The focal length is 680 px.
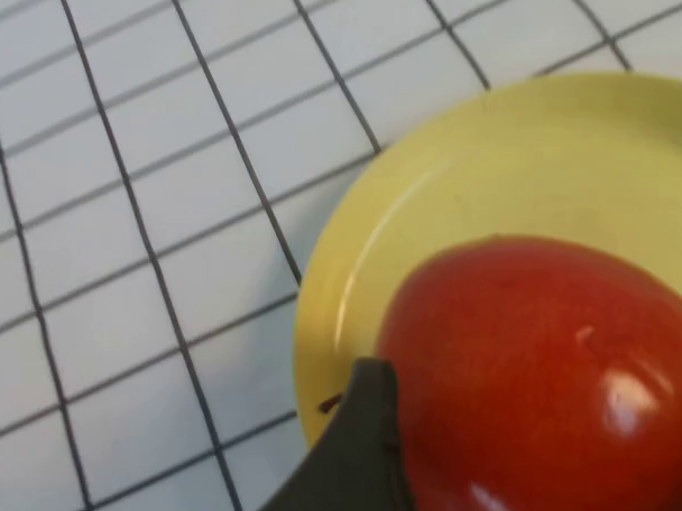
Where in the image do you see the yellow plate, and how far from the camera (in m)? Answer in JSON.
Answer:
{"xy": [491, 159], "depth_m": 0.246}

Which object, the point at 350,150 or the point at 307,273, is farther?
the point at 350,150

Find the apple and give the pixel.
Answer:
(536, 370)

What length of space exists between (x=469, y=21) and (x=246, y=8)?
9.9 cm

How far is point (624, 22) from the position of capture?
10.19 inches

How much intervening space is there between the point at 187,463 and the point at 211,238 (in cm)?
8.4

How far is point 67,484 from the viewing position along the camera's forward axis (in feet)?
0.78

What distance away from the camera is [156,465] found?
23.2cm

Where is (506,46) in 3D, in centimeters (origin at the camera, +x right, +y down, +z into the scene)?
(6.4, -8.1, 26.7)

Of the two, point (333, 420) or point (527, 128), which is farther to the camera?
point (527, 128)

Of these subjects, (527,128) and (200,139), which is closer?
(527,128)

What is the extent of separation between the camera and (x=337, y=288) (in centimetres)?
23.2

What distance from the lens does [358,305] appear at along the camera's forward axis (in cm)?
23.5

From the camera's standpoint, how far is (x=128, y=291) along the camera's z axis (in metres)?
0.26

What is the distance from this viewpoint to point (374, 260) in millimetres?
240

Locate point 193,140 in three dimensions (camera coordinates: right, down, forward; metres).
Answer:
(-0.061, -0.048, 0.282)

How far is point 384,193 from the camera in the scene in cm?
24.1

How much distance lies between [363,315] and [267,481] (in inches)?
2.51

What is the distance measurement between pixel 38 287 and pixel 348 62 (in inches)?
6.07
